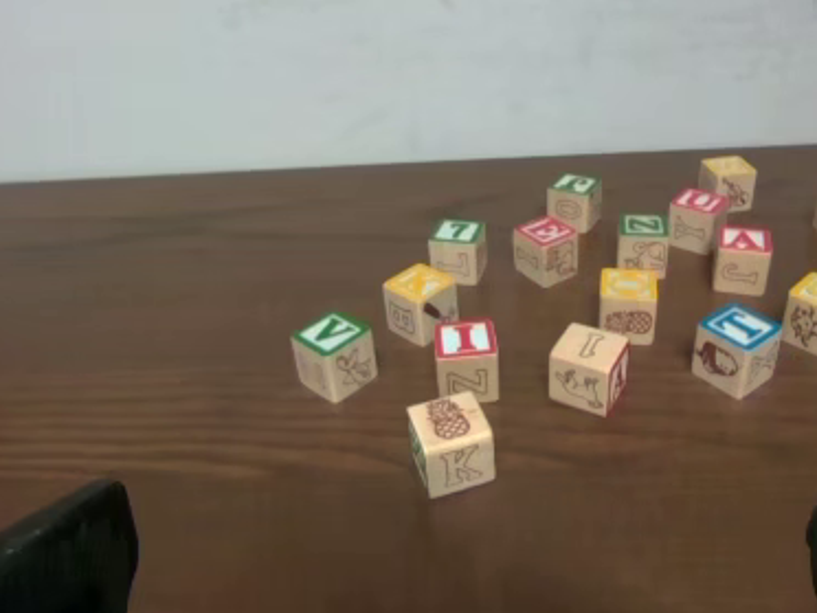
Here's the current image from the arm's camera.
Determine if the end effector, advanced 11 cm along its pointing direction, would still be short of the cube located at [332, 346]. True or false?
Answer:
true
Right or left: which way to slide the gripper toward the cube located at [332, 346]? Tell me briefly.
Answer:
Looks like left.
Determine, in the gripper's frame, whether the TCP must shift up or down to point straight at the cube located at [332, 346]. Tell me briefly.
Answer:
Move down.
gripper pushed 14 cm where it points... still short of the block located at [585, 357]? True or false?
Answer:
true
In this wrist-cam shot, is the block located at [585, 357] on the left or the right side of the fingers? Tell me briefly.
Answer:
Right, no doubt.
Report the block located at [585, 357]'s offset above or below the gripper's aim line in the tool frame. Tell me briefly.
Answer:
It's 11.3 cm down.
